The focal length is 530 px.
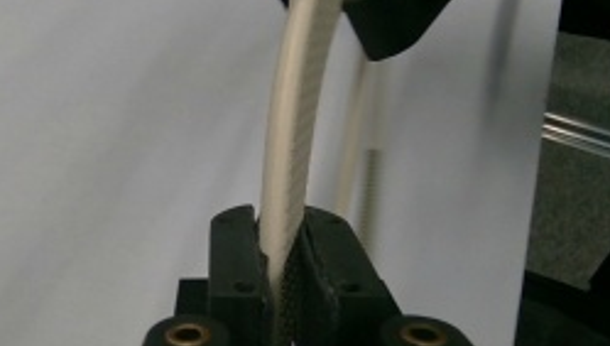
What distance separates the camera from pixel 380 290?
8.1cm

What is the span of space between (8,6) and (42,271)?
192 mm

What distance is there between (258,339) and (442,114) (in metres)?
0.24

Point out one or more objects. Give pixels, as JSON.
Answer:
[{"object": "hanger", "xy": [297, 111]}]

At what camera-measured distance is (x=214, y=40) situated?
315mm

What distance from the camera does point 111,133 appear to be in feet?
0.84

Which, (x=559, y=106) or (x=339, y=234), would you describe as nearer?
(x=339, y=234)

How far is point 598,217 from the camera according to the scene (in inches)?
45.84

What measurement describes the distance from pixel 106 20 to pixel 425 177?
0.671ft

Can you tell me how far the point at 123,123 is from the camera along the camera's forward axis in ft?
0.86

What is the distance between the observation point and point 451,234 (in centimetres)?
24.8

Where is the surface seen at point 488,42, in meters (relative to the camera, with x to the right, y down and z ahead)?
(0.107, -0.076, 0.345)

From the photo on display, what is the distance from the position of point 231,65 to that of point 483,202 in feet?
0.49

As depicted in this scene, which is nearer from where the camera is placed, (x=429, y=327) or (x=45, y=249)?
(x=429, y=327)

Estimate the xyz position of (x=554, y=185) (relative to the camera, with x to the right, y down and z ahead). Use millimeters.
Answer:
(514, 30, 1206)

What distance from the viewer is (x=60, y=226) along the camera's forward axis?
21.8 cm

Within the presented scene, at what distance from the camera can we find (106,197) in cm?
23.2

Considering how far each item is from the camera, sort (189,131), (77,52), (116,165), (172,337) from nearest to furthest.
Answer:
(172,337) → (116,165) → (189,131) → (77,52)
